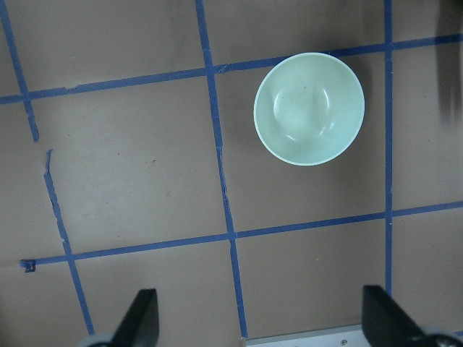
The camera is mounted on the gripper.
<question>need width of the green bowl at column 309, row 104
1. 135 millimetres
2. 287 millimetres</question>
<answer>1.</answer>
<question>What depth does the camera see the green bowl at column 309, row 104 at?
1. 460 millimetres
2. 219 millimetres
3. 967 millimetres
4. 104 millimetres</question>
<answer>1.</answer>
